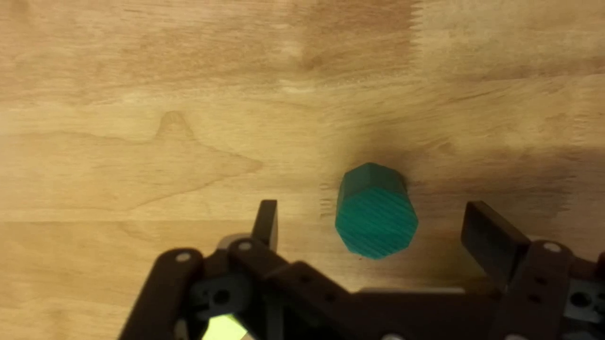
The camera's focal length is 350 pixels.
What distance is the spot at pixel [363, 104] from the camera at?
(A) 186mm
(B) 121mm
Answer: (A)
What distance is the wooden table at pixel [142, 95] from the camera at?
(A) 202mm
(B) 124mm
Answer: (A)
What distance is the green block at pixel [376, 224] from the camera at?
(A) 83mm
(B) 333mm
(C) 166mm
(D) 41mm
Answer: (C)
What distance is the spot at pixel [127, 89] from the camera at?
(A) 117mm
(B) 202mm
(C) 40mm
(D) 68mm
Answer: (B)
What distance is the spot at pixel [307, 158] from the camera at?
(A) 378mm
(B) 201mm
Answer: (B)
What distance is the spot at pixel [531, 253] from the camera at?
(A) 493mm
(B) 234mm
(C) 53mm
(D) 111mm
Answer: (D)
